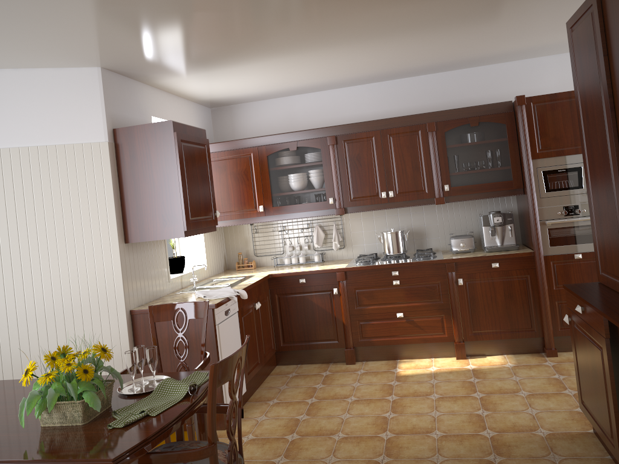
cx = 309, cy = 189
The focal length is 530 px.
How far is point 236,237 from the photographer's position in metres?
5.34

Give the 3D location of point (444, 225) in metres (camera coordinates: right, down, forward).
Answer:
(1.24, 0.33, 4.91)

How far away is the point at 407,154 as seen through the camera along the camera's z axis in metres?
4.53

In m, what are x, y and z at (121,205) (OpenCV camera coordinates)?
(-1.26, 0.11, 3.60)

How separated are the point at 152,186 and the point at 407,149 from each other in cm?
214

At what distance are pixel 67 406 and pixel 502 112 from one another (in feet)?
12.4

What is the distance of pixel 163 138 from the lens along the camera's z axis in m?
3.53

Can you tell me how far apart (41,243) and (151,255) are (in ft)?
2.56

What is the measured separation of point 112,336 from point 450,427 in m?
2.17

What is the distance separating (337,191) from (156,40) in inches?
81.8

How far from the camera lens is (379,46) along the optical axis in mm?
3826

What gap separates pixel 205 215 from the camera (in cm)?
382

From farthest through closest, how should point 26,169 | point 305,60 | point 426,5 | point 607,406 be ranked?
point 305,60 > point 26,169 > point 426,5 > point 607,406

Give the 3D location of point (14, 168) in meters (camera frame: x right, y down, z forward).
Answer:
(-1.84, -0.13, 3.34)

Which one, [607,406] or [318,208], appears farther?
[318,208]

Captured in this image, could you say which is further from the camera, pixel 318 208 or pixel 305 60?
pixel 318 208

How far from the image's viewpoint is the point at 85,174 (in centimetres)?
348

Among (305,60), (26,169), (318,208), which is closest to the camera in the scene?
(26,169)

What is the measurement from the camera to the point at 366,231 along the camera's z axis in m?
5.07

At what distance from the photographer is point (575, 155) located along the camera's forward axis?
13.6 ft

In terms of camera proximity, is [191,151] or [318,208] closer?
[191,151]

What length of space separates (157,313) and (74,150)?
131cm

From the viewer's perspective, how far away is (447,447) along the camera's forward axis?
287 cm
